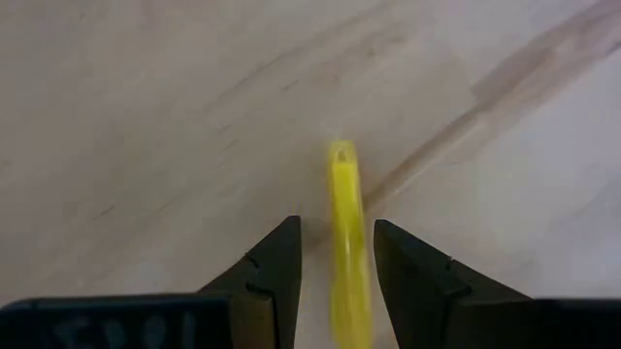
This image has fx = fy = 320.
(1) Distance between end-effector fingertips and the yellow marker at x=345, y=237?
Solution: 3 mm.
